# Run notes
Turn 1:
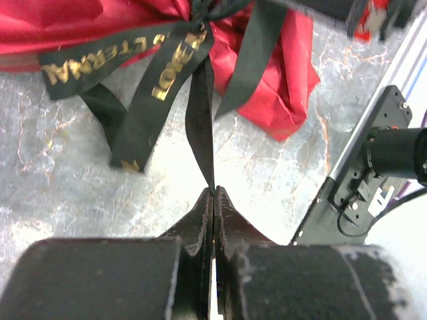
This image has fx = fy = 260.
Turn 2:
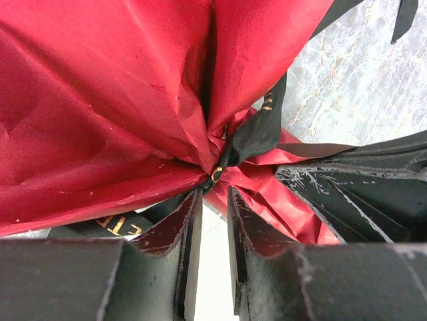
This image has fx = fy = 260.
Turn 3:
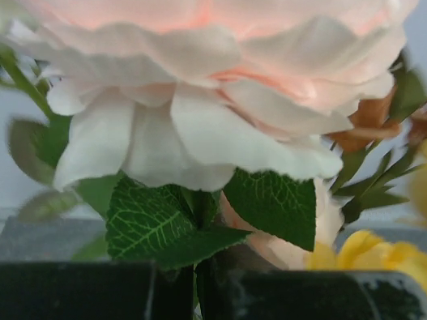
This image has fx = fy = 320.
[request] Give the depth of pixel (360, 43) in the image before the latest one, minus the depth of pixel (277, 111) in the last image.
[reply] 18 centimetres
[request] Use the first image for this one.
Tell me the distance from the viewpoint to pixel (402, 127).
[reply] 38 centimetres
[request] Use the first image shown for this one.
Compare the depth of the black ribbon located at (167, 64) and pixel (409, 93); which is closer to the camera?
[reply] The black ribbon located at (167, 64)
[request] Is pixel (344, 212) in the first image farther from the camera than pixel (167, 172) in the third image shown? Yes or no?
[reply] Yes
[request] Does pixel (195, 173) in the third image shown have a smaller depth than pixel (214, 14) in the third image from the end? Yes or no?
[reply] Yes
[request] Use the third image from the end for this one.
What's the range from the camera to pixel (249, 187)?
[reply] 27 centimetres
